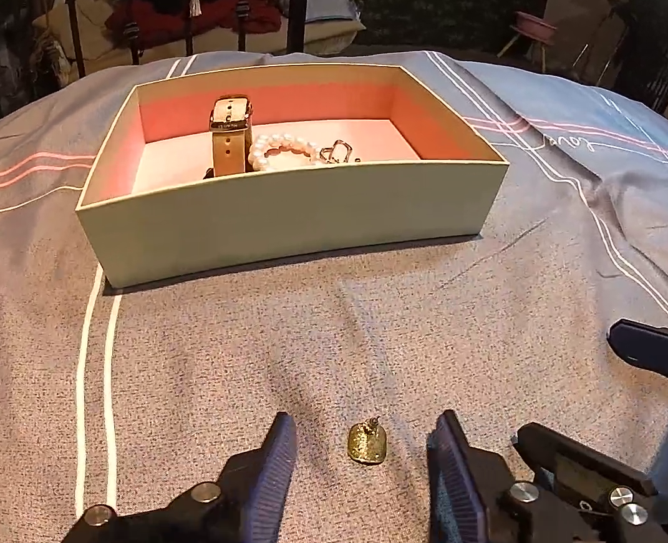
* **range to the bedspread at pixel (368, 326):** 6.0 inches
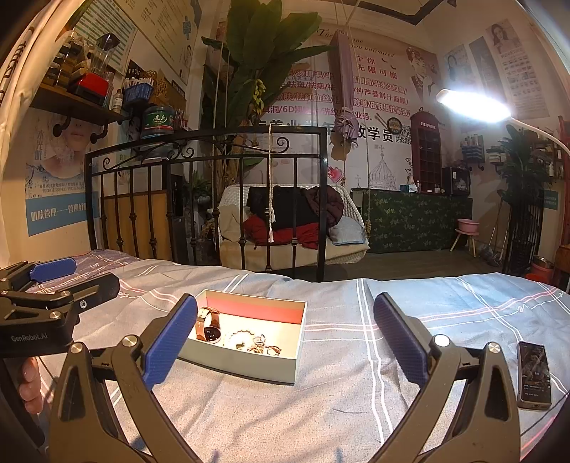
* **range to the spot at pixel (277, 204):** 66.0 inches
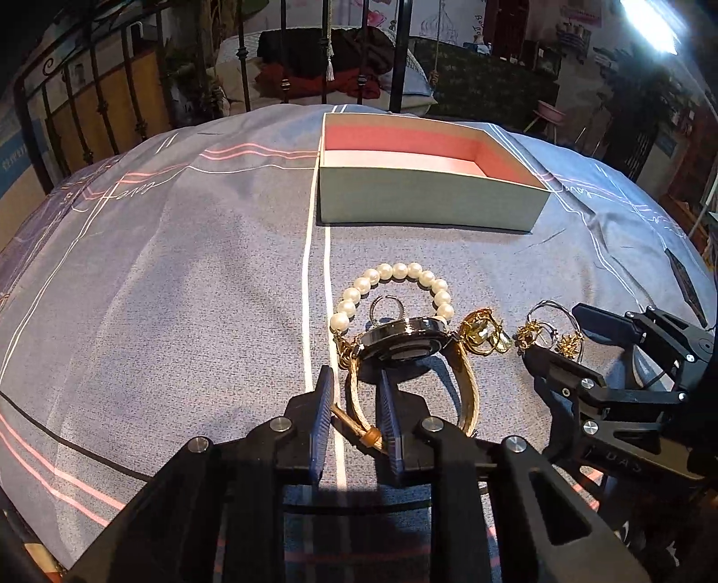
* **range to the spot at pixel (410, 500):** 3.4 inches
